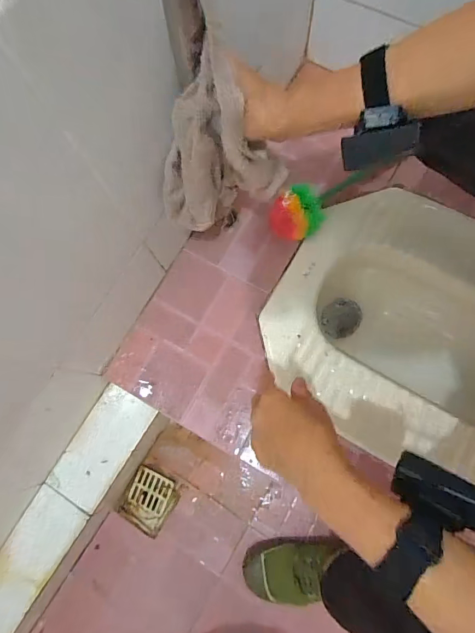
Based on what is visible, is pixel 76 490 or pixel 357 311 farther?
pixel 357 311

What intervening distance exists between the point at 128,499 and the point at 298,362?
1.496ft

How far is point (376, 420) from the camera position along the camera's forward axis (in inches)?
22.45

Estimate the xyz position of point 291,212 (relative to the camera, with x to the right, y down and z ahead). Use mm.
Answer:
(81, -158, 559)

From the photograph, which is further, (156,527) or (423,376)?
(156,527)

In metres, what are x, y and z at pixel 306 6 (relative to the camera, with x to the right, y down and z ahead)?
(0.120, -0.535, 0.639)

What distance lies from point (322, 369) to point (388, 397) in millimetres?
105

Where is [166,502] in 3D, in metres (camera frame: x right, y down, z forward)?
(-0.139, 0.365, 0.724)

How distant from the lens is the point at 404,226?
64.4 cm

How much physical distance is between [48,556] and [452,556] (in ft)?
2.02

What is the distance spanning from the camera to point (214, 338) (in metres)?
0.61

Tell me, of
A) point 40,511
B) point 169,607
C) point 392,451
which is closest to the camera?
point 392,451

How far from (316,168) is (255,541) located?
0.68 meters

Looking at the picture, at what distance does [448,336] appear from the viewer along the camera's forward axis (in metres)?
0.63

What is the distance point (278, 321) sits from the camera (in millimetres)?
596

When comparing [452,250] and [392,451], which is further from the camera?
[452,250]

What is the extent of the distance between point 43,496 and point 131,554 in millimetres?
219

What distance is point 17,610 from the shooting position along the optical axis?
27.42 inches

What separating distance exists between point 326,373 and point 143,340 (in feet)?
0.98

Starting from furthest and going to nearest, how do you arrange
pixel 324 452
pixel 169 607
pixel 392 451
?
pixel 169 607 → pixel 392 451 → pixel 324 452

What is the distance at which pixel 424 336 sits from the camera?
651mm

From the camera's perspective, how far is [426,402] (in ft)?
1.81

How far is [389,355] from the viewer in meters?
0.68
